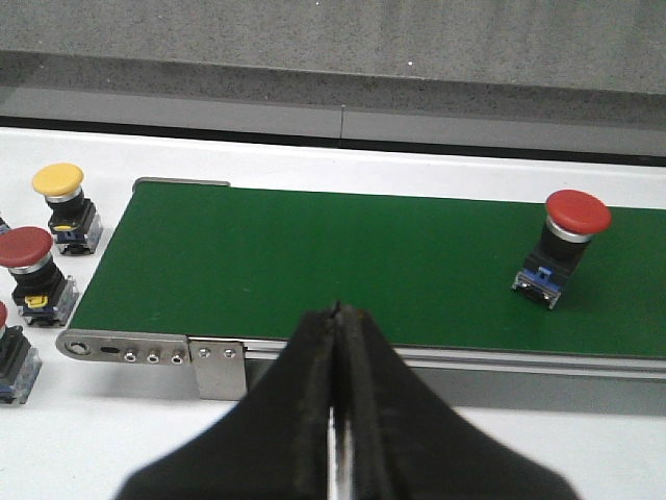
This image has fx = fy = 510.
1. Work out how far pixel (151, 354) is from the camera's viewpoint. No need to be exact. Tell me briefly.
About 32 cm from the camera.
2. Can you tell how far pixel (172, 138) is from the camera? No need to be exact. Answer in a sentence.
It's roughly 59 cm from the lens.
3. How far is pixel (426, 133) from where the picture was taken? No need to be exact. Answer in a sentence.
I'd say 58 cm.
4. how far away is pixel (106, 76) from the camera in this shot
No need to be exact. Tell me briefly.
54 cm or so.
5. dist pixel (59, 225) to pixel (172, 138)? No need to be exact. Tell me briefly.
Close to 20 cm.
